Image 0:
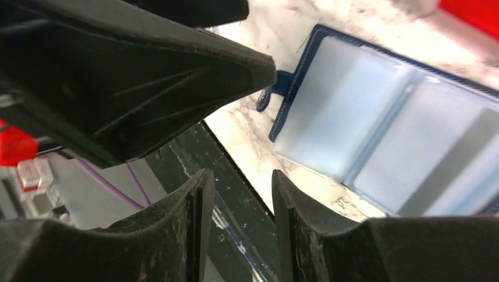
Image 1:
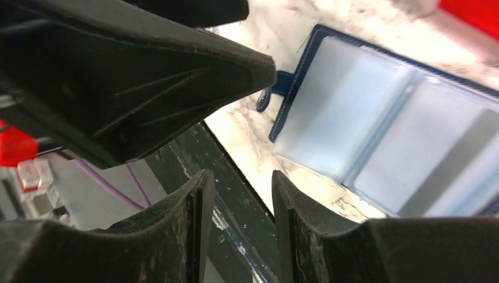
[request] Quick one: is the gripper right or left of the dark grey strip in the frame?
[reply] left
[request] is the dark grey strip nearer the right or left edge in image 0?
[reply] right
